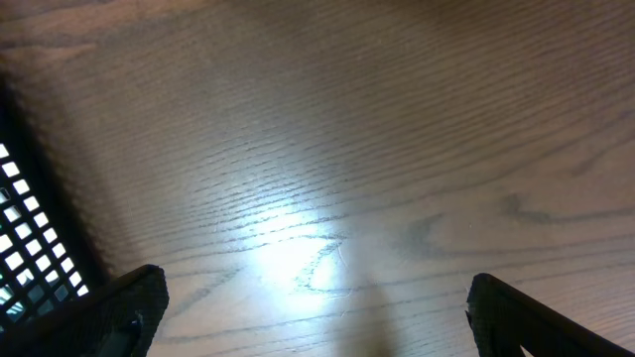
Query: Exercise: find the lateral displacement from the fingertips to the black basket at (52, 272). (Unit: centimetres)
Result: 17.5 centimeters left.
Query: Still short of the black basket after the jaws advance 20 centimeters straight ahead? Return a boolean.
Result: False
